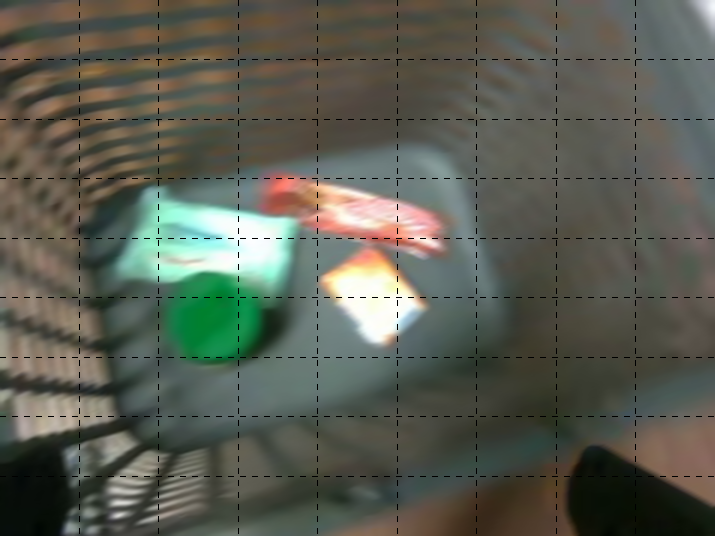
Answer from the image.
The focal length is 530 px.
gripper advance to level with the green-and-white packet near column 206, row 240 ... 34.7cm
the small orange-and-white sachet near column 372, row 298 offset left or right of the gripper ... right 5.0cm
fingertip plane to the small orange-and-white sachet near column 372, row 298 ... 34.5cm
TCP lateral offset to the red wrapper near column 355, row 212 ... right 3.7cm
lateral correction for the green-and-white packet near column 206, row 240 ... left 9.2cm
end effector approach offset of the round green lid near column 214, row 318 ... 25.6cm
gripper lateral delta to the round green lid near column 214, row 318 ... left 7.1cm
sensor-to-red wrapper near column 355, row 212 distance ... 49.1cm
